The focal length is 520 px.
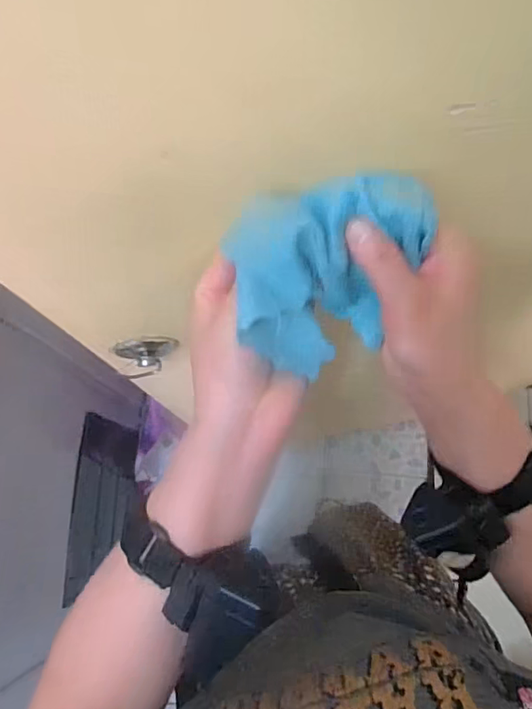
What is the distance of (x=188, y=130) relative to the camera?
0.695 metres

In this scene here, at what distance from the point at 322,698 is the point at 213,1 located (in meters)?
0.802

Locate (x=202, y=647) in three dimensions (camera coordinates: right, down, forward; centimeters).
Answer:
(-3.2, 15.2, 26.7)

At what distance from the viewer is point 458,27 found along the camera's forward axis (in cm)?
76.4

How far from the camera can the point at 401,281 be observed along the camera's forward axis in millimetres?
242

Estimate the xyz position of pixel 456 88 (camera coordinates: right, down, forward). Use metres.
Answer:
(0.294, -0.406, 0.782)

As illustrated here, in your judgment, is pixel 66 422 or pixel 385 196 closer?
pixel 385 196

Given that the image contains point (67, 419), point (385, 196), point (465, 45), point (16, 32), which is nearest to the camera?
point (385, 196)

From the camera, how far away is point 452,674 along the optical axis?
0.239 meters

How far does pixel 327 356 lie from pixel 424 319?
0.057 meters

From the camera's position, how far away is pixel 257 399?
0.875 feet

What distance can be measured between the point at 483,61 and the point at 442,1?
107mm

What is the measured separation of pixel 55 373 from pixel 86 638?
0.603 meters

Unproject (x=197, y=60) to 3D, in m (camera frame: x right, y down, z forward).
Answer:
(-0.086, -0.381, 0.687)

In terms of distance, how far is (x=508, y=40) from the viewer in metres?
0.744

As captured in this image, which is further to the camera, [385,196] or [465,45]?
[465,45]

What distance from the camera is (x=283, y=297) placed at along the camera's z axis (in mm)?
251

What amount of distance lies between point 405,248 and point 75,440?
80.7cm

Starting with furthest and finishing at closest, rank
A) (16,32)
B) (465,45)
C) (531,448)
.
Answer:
(465,45) → (16,32) → (531,448)

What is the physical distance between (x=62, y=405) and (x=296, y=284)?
720 millimetres

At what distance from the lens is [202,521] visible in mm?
275

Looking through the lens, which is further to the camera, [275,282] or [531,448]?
[531,448]

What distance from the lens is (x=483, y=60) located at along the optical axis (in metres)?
0.762
